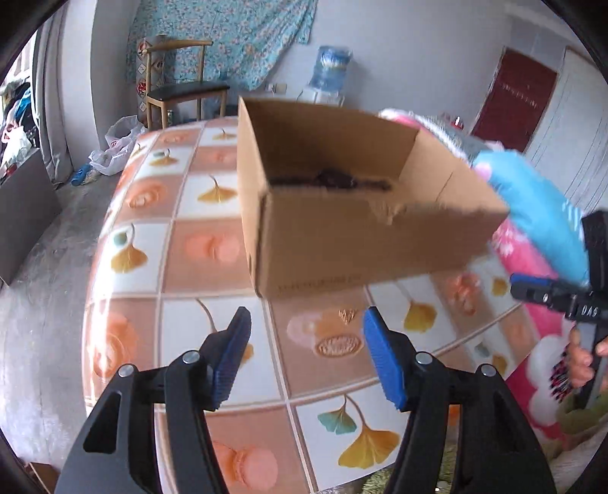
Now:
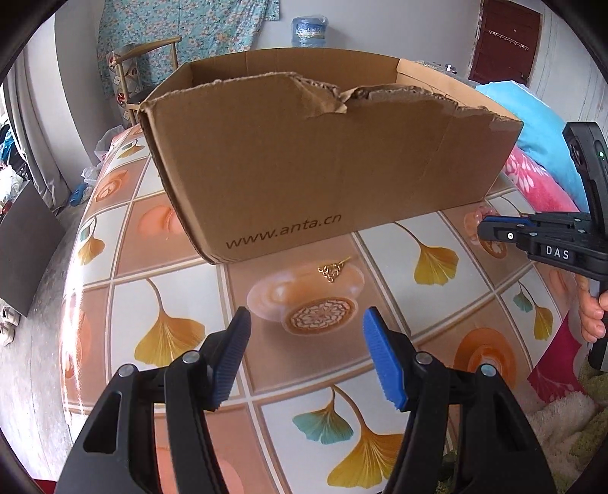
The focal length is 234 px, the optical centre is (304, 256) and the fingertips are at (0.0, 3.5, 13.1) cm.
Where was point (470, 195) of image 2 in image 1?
[455, 261]
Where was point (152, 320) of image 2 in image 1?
[203, 337]
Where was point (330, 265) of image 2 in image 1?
[347, 310]
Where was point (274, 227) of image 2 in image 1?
[314, 280]
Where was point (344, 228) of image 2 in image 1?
[359, 283]
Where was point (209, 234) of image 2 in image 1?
[270, 280]
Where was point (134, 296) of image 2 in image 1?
[184, 314]
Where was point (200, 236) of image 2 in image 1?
[264, 281]
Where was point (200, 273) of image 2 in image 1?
[248, 304]
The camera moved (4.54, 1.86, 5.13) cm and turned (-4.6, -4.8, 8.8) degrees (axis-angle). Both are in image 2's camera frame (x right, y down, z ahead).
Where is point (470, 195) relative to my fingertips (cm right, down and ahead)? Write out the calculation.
In image 1: (455, 261)
Lens distortion: too large to triangulate
Depth ≈ 19.2 cm
Right of the camera ≈ 17.1 cm
Down from the camera ≈ -6.3 cm
From the fingertips = (right, down, depth) - fingertips = (17.1, -6.3, 19.2) - (0.0, 3.5, 13.1) = (17.1, -9.8, 6.1) cm
Is that point where the fingertips would close? no
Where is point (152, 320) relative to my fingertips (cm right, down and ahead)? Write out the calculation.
In image 1: (203, 337)
Lens distortion: too large to triangulate
Depth ≈ 12.7 cm
Right of the camera ≈ -10.0 cm
Down from the camera ≈ 4.2 cm
From the fingertips = (right, down, depth) - fingertips = (-10.0, 4.2, 12.7) - (0.0, 3.5, 13.1) = (-10.0, 0.7, -0.4) cm
Is that point where the fingertips would close? no
